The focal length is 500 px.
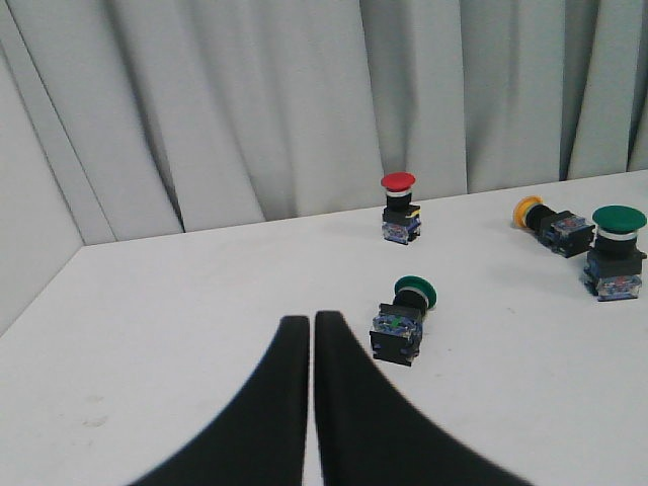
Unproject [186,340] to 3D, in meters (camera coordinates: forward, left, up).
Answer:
(0.488, 0.133, -0.115)

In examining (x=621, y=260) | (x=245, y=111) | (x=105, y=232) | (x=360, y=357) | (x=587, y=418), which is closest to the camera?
(x=360, y=357)

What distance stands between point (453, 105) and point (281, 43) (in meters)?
0.219

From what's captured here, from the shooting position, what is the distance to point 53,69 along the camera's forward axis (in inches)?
23.33

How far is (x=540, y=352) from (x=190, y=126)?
0.465m

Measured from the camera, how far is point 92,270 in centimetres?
64.9

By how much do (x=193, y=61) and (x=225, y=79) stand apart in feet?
0.145

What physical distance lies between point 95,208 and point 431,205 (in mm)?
455

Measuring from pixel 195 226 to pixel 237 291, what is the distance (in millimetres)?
188

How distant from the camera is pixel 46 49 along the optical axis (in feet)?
1.909

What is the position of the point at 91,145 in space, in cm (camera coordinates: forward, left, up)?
(64.0, 29.5, 9.8)

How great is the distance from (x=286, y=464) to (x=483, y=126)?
63.5 cm

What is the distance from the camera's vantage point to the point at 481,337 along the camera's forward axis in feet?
1.374

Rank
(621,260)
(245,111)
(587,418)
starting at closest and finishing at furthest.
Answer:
(587,418) < (621,260) < (245,111)

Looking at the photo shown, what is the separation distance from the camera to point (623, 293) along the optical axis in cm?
42.9

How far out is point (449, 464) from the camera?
60 mm

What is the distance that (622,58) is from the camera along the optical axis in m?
0.583

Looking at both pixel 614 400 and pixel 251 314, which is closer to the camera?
pixel 614 400

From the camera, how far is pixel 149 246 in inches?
26.97

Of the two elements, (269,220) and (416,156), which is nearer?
(416,156)

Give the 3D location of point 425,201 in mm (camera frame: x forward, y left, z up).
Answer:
(668, -137, 27)

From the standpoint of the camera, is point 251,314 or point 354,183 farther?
point 354,183

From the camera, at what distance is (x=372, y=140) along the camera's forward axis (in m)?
0.638
